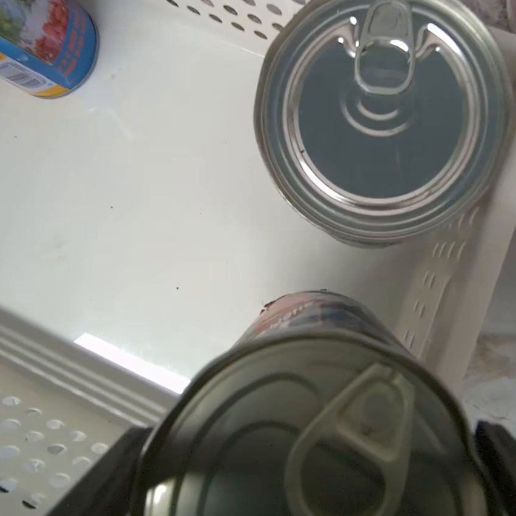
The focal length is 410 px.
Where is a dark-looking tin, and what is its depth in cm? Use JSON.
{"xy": [384, 85], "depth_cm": 14.0}
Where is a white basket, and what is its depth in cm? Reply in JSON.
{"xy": [97, 214], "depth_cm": 25.9}
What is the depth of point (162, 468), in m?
0.09
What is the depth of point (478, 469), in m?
0.08
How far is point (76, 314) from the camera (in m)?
0.26
